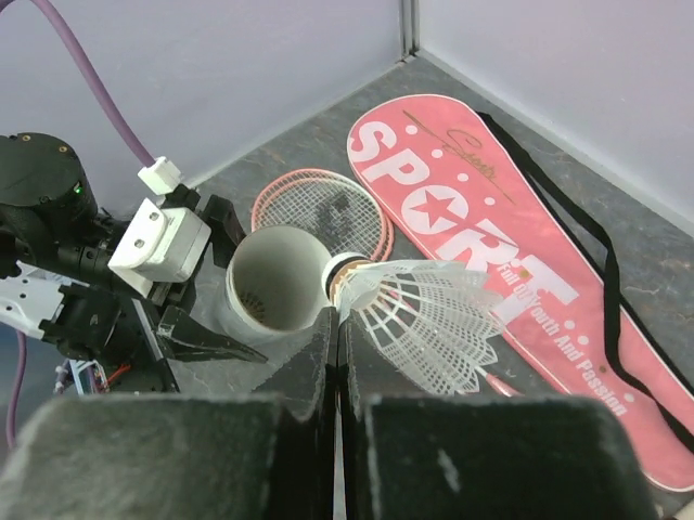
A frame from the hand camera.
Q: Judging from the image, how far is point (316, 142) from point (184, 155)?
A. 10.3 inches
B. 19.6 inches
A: A.
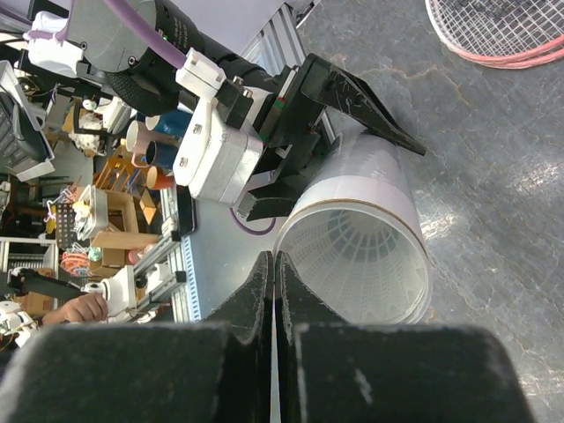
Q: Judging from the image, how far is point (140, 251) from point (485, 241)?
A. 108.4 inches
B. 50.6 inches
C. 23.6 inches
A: A.
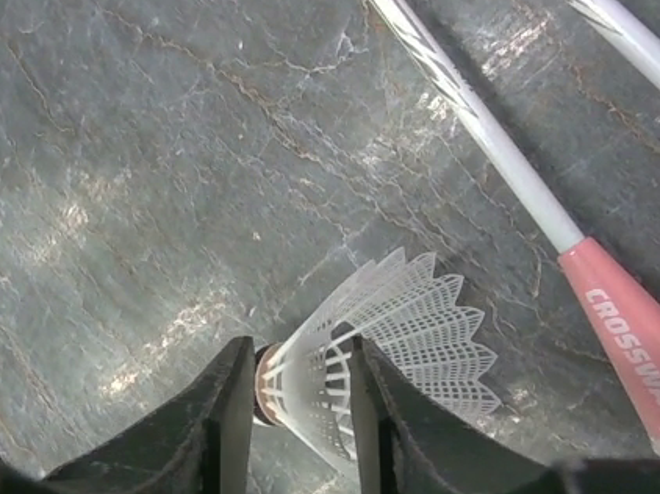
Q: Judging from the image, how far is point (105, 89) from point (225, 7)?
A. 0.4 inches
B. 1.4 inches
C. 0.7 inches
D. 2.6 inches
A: D.
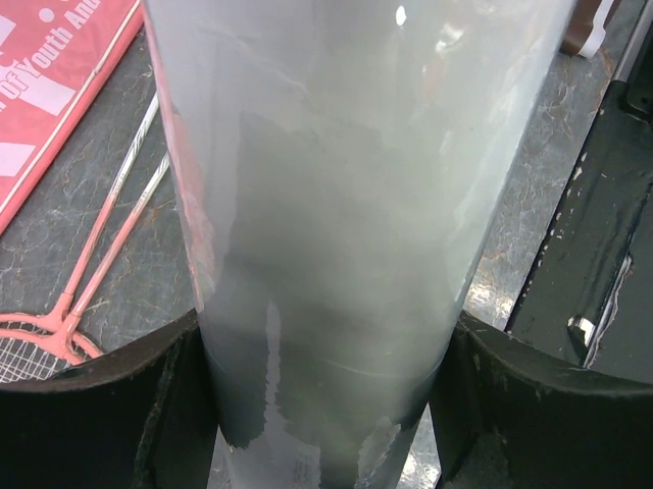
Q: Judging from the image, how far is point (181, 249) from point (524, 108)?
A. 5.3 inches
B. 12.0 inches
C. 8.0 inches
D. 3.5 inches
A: B.
